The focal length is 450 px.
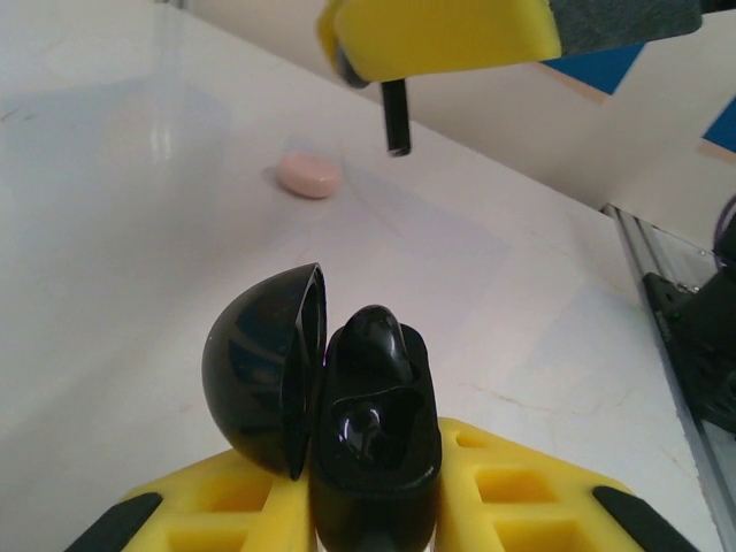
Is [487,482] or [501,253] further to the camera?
[501,253]

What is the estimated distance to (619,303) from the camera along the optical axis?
0.400 meters

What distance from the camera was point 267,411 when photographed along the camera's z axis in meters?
0.062

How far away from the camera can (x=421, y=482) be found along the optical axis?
0.064m

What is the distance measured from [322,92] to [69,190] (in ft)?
1.269

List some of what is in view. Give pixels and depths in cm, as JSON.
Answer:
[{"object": "white table", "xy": [138, 230], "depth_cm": 25.3}, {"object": "black charging case", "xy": [380, 443], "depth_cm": 7.3}]

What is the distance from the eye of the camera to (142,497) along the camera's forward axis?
6.2 cm

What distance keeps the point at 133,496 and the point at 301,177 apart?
0.297 meters

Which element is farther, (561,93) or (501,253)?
(561,93)

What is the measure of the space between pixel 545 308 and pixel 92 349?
0.297m

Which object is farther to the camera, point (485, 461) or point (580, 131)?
point (580, 131)

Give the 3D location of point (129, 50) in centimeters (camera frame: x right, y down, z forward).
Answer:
(-24.8, -23.1, 46.3)

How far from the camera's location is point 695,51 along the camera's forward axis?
1.775ft

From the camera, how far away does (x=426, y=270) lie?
0.326m

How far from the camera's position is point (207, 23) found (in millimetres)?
649

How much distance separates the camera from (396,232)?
35.6 cm

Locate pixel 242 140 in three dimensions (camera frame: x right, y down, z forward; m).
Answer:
(-0.110, -0.114, 0.388)

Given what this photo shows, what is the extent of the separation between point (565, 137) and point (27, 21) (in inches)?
24.94
